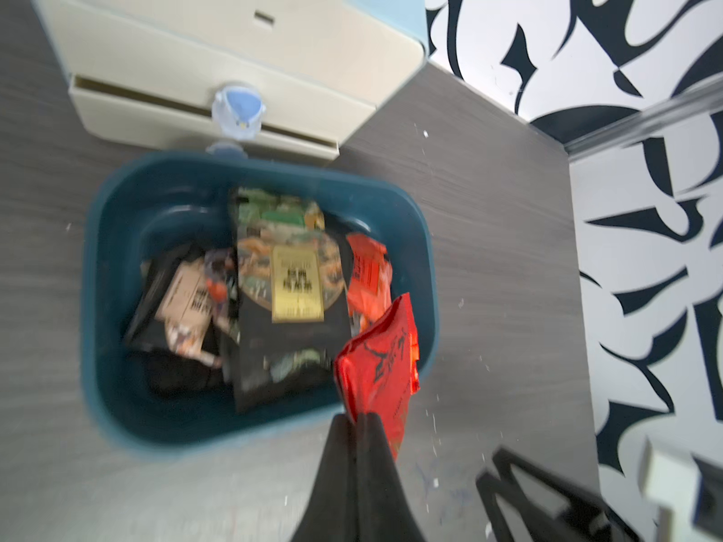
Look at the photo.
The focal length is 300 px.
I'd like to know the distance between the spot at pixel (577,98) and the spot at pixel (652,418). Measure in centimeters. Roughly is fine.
About 53 cm
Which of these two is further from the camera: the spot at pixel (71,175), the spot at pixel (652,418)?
The spot at pixel (652,418)
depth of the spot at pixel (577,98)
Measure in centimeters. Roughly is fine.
About 53 cm
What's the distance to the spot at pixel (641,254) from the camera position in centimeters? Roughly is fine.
About 58 cm
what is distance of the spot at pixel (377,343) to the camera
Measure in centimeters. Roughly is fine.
About 11 cm
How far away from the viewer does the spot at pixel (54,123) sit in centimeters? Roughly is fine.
About 19 cm
